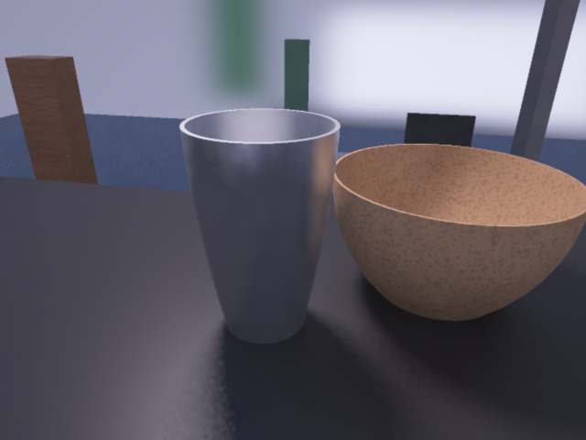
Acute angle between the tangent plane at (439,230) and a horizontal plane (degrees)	88
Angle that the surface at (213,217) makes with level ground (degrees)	84
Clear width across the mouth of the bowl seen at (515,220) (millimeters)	181
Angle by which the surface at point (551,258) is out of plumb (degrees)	12
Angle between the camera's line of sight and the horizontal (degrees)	25
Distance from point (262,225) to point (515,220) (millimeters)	255
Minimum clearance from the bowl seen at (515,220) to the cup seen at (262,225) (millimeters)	14
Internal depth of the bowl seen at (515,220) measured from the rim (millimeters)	95
